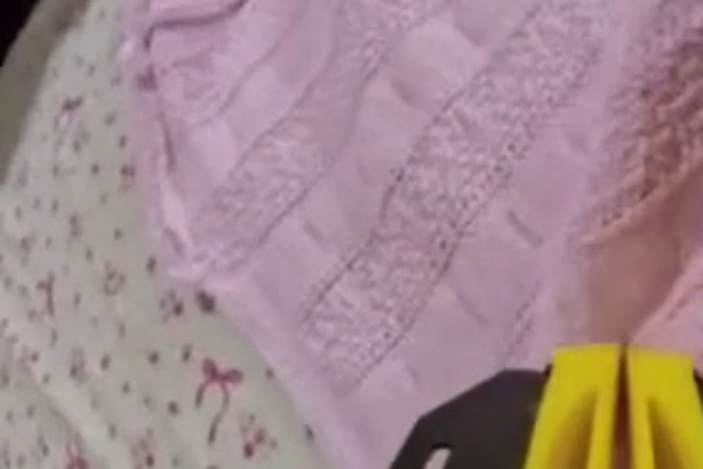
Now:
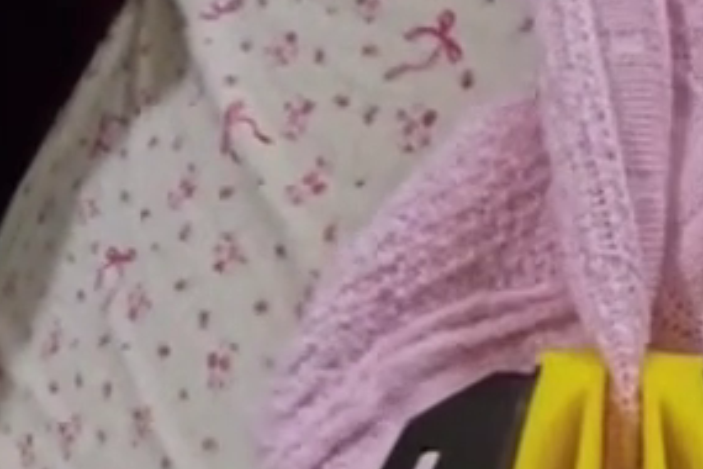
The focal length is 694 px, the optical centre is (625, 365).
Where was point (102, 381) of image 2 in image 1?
[52, 201]
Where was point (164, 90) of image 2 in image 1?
out of view
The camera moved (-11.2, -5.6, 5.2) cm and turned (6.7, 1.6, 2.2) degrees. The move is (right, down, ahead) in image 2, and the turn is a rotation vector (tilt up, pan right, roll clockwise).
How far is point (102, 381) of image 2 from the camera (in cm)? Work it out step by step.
In image 1: (52, 201)
Lens distortion: too large to triangulate
Estimated depth: about 28.6 cm
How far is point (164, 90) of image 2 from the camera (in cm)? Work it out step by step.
In image 1: out of view, so can't triangulate
Estimated depth: about 31.1 cm
